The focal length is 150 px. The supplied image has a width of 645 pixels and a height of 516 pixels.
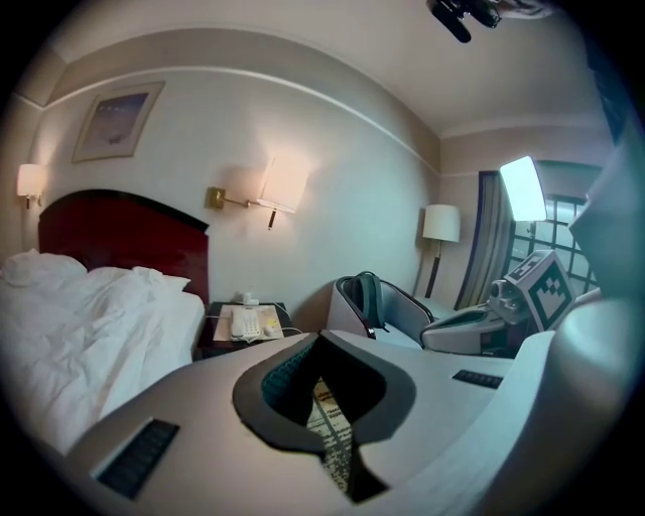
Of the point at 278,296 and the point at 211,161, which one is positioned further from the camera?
the point at 278,296

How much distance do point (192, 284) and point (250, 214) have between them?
1.986 ft

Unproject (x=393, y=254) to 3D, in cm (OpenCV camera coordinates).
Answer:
(80.2, -0.4, 157.9)

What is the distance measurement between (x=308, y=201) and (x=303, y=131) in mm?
527

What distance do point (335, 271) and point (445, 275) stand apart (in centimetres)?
159.0

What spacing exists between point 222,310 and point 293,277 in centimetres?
54.8

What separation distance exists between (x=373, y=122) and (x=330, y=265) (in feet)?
4.667

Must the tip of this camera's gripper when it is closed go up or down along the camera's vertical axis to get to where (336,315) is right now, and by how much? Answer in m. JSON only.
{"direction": "down", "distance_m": 0.392}

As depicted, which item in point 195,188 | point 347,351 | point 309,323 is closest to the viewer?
point 347,351

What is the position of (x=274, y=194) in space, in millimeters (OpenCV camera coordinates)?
(-239, -319, 751)

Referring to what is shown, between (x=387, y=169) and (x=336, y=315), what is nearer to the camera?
(x=336, y=315)

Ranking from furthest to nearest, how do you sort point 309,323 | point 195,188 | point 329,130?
point 309,323
point 329,130
point 195,188

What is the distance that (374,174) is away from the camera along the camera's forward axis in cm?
126.1

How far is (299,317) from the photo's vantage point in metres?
1.241

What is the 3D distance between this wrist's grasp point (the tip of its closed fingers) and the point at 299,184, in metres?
0.863

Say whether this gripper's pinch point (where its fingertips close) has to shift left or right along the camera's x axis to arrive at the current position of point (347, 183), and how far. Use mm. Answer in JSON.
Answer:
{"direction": "right", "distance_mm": 210}

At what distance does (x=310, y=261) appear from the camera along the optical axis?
1174 millimetres

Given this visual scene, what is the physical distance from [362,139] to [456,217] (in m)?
1.263

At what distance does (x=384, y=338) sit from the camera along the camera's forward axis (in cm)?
102.7

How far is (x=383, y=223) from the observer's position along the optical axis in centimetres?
141.8

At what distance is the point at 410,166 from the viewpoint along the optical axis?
1450mm

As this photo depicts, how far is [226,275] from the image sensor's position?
93.0 centimetres

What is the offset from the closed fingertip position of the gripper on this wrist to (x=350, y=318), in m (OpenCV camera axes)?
(0.175, 0.342, 0.777)

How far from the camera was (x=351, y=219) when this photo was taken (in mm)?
1248

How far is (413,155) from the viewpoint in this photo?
1443 millimetres

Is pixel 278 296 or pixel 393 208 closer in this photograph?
pixel 278 296

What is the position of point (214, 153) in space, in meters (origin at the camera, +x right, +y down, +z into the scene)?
(-0.660, -0.631, 0.733)
